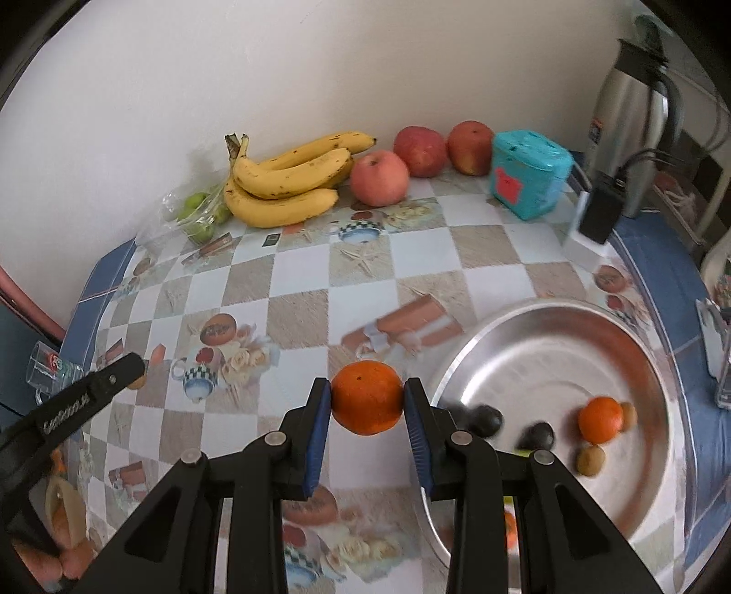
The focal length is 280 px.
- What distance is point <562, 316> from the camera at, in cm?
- About 19.3cm.
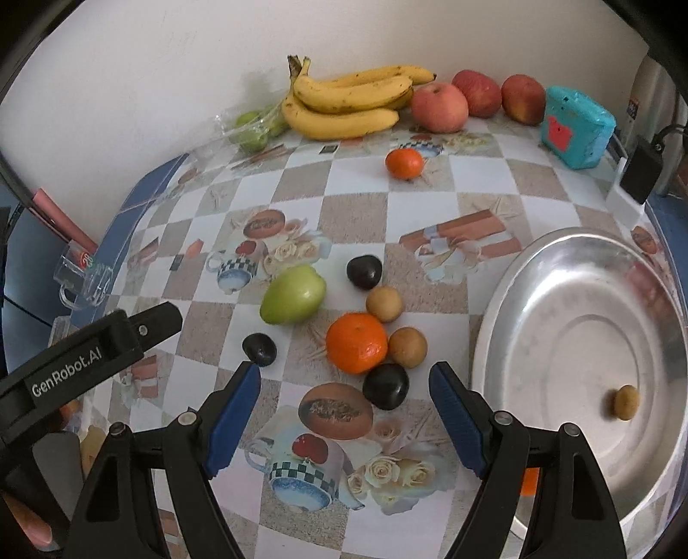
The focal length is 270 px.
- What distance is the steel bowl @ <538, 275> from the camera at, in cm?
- About 15.4cm.
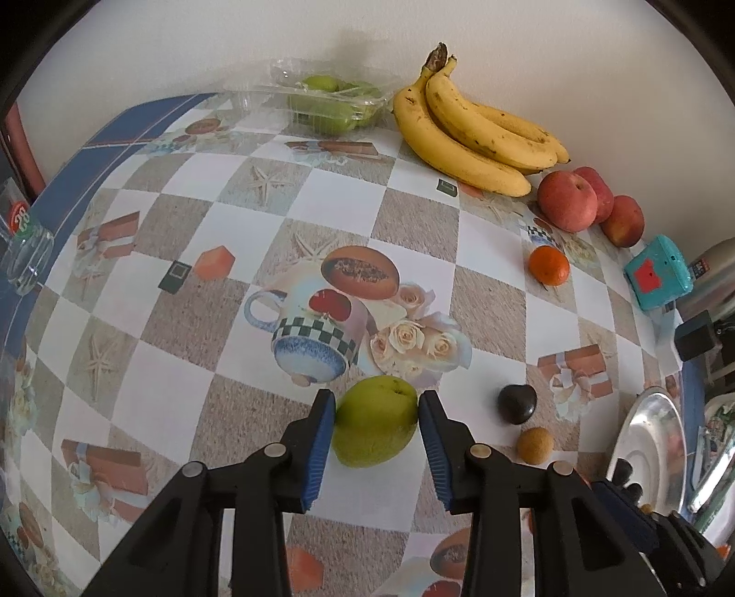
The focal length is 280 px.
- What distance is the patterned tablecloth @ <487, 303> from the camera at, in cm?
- About 19.8cm.
